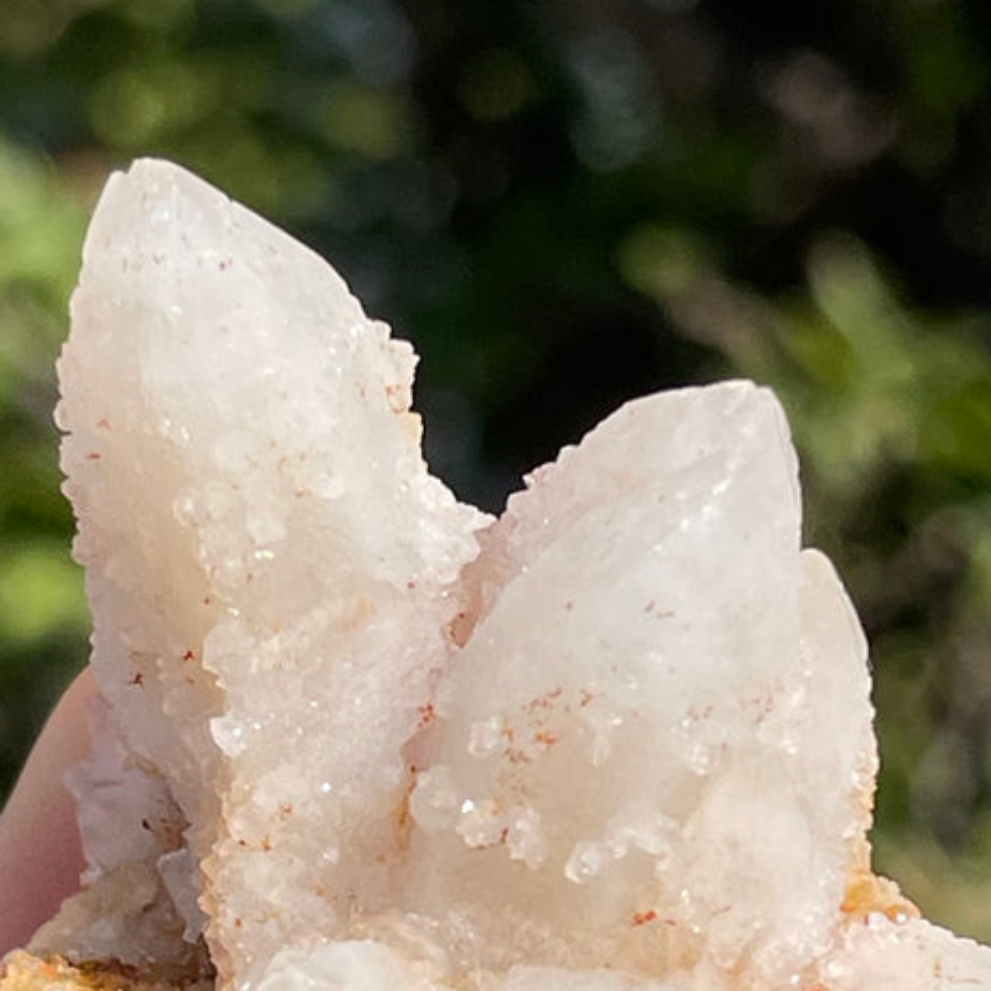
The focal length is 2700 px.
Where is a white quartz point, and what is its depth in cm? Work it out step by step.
Pixel: (254, 542)
Endpoints: (190, 175), (319, 929)
Span in pixels = √((319 - 190)² + (929 - 175)²) = 765 px
Physical span ≈ 2.8 cm
Distance = focal length × physical span / span in pixels = 2700 × 2.8 / 765 = 9.9 cm
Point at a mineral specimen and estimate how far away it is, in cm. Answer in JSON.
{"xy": [478, 893], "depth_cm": 9.8}
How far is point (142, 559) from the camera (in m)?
0.10
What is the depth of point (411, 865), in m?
0.10
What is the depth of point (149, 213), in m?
0.10
